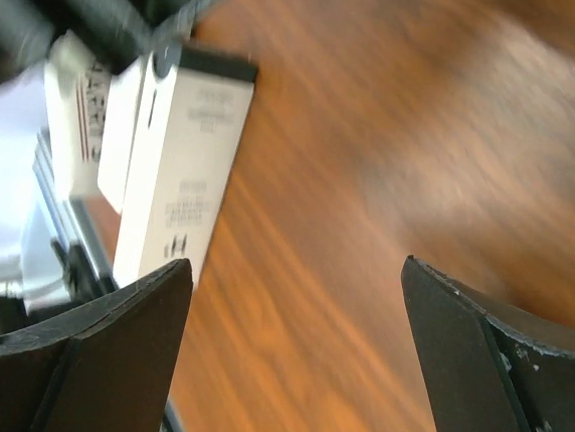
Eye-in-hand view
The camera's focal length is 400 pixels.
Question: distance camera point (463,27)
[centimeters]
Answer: 16.3 centimeters

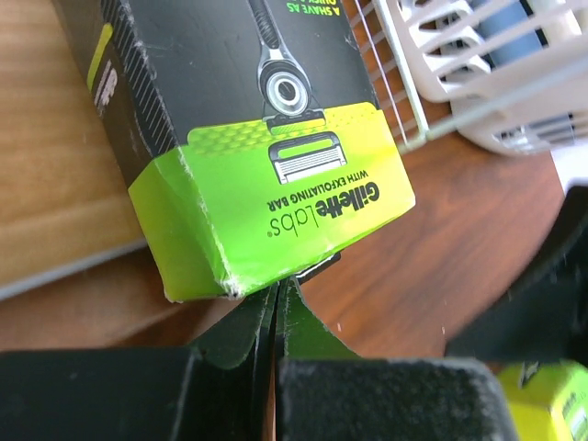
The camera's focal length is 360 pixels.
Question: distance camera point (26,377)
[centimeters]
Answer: 3.2 centimeters

